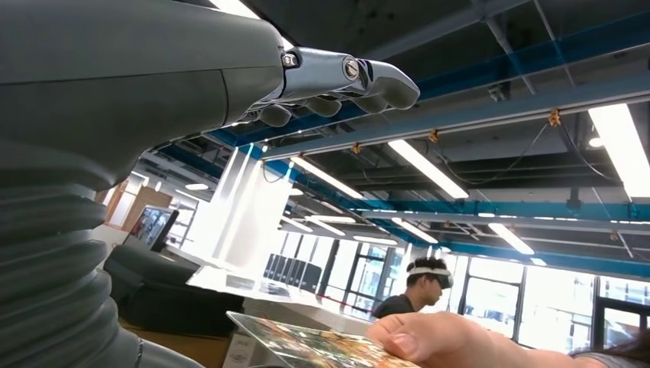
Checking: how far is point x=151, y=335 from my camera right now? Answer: 0.599 metres
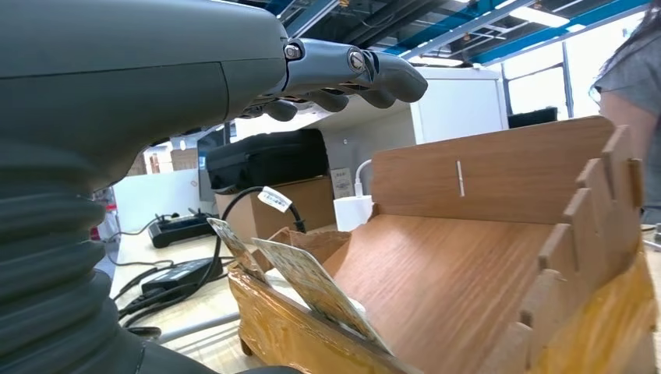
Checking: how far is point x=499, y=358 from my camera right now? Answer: 0.094 metres
